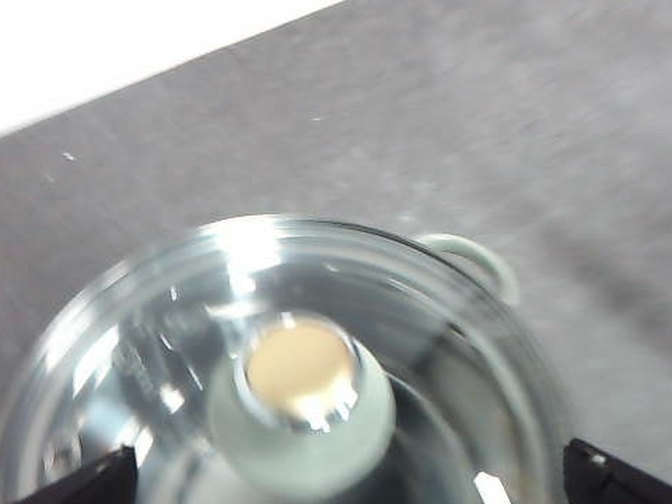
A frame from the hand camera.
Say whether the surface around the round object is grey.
Yes, the surface around it is grey.
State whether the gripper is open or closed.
The gripper is open.
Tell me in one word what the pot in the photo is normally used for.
Cooking
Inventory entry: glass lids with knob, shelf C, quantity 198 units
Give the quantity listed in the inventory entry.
198 units
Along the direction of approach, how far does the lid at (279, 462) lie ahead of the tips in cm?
8.7 cm ahead.
